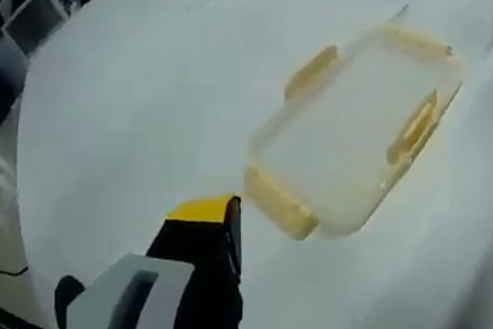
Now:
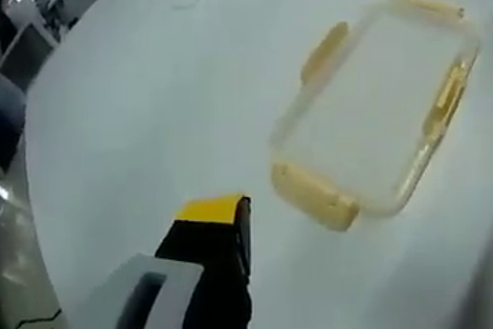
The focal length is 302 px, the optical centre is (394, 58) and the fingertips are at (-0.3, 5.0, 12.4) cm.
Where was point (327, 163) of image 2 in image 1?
[296, 175]
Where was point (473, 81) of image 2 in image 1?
[450, 117]
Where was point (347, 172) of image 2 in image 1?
[315, 185]
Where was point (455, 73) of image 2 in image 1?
[427, 109]
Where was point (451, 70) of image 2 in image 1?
[424, 105]
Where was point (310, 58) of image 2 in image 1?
[296, 76]
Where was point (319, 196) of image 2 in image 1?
[282, 204]
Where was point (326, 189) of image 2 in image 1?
[290, 199]
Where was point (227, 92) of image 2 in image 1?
[218, 96]
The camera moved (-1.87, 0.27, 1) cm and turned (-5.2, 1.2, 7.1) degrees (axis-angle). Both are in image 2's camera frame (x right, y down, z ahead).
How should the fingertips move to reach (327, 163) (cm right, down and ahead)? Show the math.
Same point in image 1: (296, 175)
Lens distortion: too large to triangulate
Depth ~ 19.3 cm
Right of the camera ~ -4.6 cm
Down from the camera ~ 7.1 cm
From the fingertips = (right, down, depth) - fingertips = (-4.6, 7.1, 19.3) - (-0.3, 5.0, 12.4) = (-4.3, 2.1, 6.9) cm
Would closing now pinch that exact spot? no
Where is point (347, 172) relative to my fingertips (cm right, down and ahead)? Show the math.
Same point in image 1: (315, 185)
Lens distortion: too large to triangulate
Depth ~ 18.7 cm
Right of the camera ~ -3.1 cm
Down from the camera ~ 7.5 cm
From the fingertips = (right, down, depth) - fingertips = (-3.1, 7.5, 18.7) - (-0.3, 5.0, 12.4) = (-2.8, 2.5, 6.3) cm
Would closing now pinch that exact spot? no
